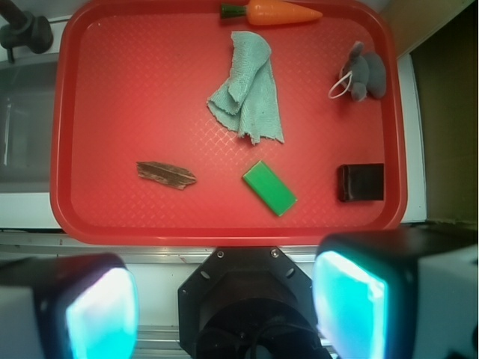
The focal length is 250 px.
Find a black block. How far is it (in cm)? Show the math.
Pixel: (361, 183)
Endpoints: (338, 183), (383, 182)
Size in the image = √((383 - 338)² + (183 - 182)²) = 45 px
Real size ≈ 5.1 cm
Depth = focal length × real size / size in the image = 250 × 5.1 / 45 = 28.3 cm
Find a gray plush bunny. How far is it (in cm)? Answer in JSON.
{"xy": [362, 72], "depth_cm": 26.3}
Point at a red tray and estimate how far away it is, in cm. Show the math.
Pixel: (97, 90)
Endpoints: (54, 123), (401, 123)
Size in the image = 401 - 54 = 347 px
Real size ≈ 42.0 cm
Depth = focal length × real size / size in the image = 250 × 42.0 / 347 = 30.3 cm
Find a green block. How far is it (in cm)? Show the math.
Pixel: (269, 188)
Endpoints: (251, 168), (288, 209)
Size in the image = √((288 - 251)² + (209 - 168)²) = 55 px
Real size ≈ 6.3 cm
Depth = focal length × real size / size in the image = 250 × 6.3 / 55 = 28.6 cm
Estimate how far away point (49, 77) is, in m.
0.300
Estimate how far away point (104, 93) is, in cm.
29.9
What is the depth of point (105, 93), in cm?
29.9
